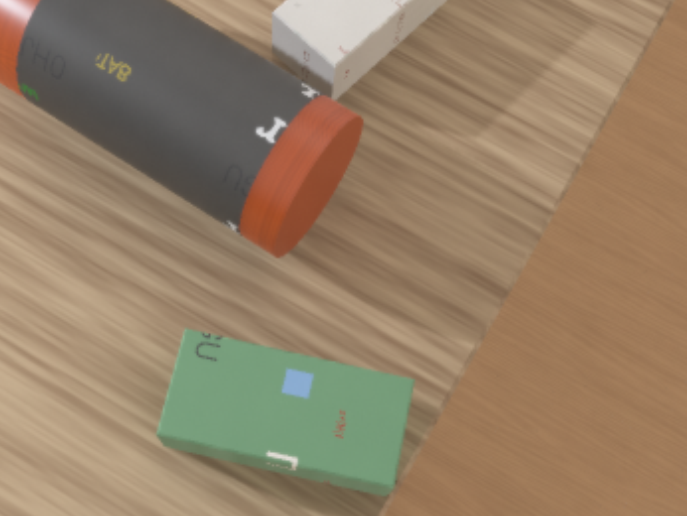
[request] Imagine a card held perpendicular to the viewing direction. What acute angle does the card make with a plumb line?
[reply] 69°.
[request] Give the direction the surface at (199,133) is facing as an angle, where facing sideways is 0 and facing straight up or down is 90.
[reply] 57°.
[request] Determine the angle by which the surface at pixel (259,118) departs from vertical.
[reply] 86°.
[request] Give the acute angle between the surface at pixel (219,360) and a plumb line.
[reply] 90°.
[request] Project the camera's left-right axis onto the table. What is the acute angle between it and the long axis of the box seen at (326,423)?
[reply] 12°.
